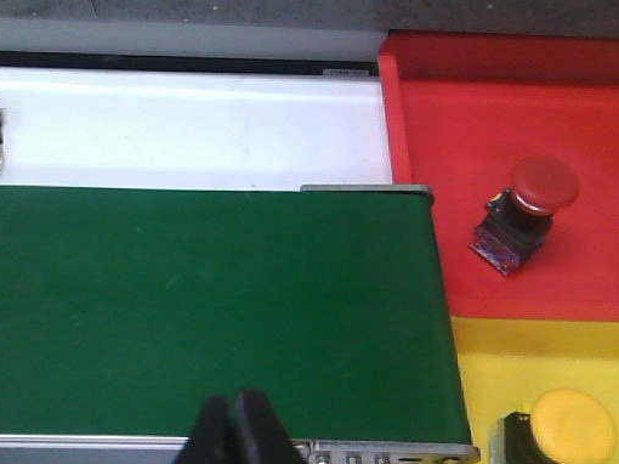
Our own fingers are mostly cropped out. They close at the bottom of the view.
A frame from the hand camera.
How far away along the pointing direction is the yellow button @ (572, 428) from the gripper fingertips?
~13.8 cm
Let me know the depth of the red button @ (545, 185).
~34.8 cm
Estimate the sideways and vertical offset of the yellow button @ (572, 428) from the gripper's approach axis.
right 15.3 cm / down 9.1 cm
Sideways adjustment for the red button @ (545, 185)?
right 17.7 cm
